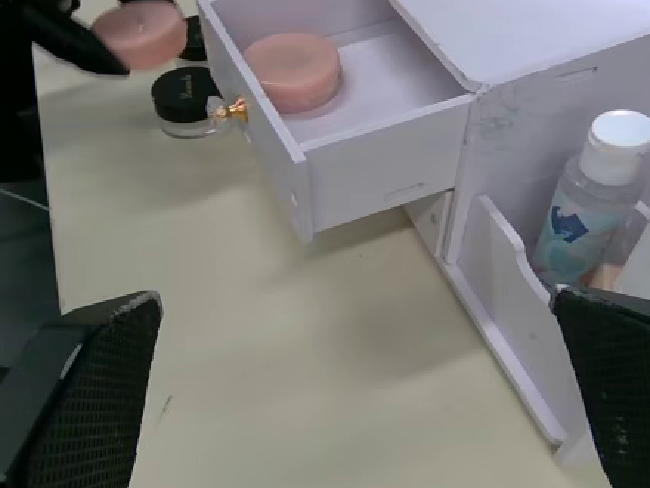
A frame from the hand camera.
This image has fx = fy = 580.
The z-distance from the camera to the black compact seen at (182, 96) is 394 millimeters.
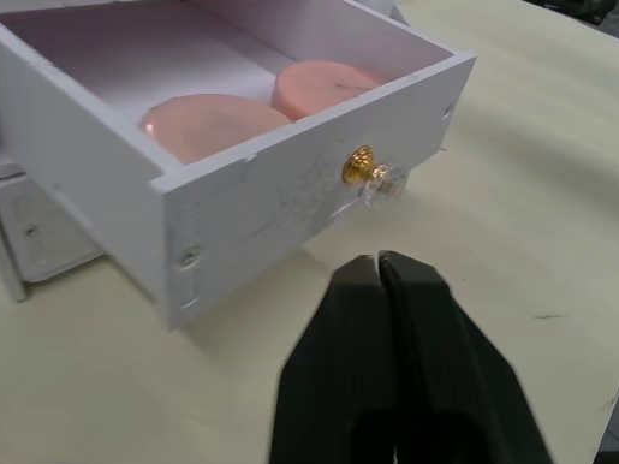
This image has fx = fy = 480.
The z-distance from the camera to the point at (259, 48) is 232 millimeters.
